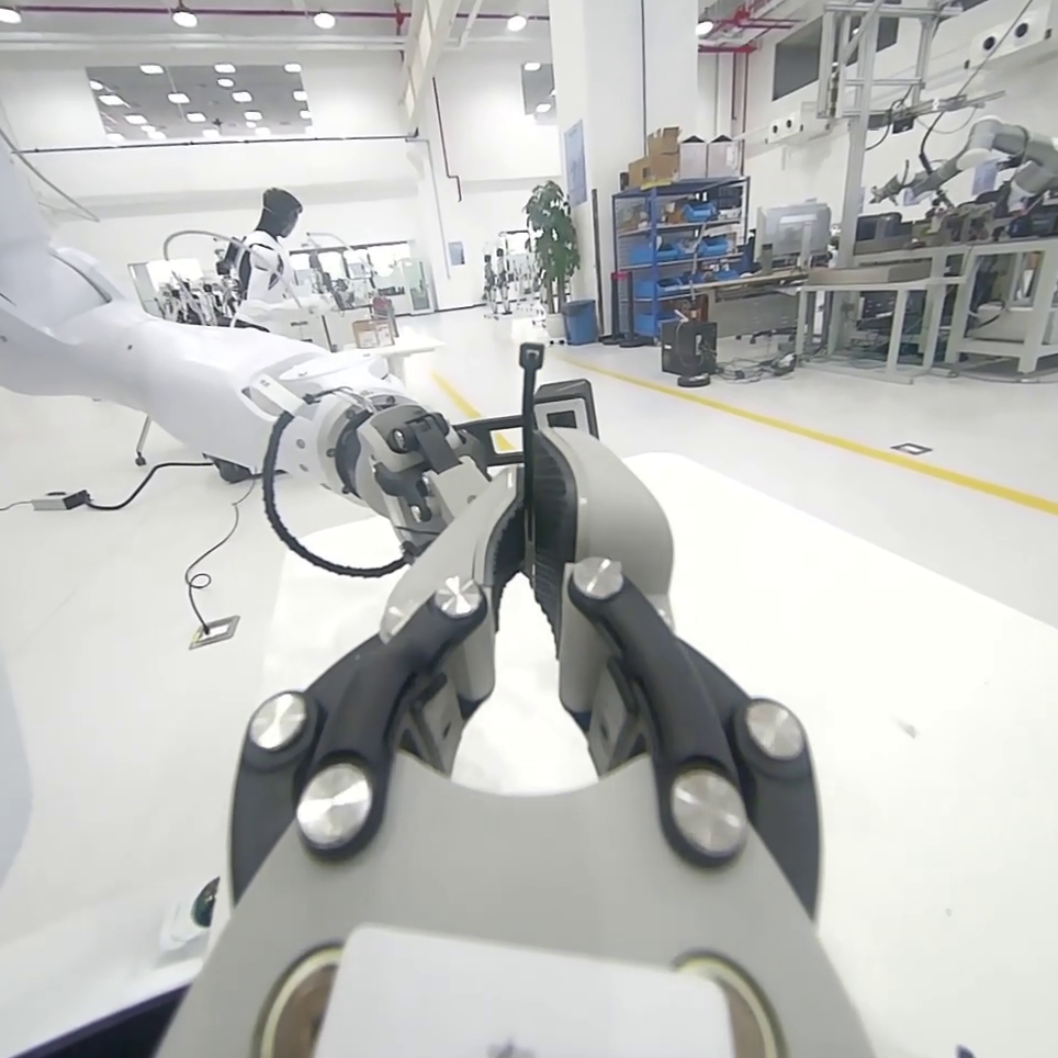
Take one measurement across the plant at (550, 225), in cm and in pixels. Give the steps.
Real size: about 119.1 cm
Edge pixels: (542, 185), (566, 294)
Size in the image = sqrt((566 - 542)^2 + (294 - 185)^2) = 112 px
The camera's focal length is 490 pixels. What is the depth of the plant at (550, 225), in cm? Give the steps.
Depth = focal length * real size / size in the image = 490 * 119.1 / 112 = 521.1 cm
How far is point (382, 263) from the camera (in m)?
6.343
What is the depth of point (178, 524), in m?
2.359
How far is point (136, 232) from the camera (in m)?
5.704
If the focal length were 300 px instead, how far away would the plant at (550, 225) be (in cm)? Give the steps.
Depth = focal length * real size / size in the image = 300 * 119.1 / 112 = 319.0 cm
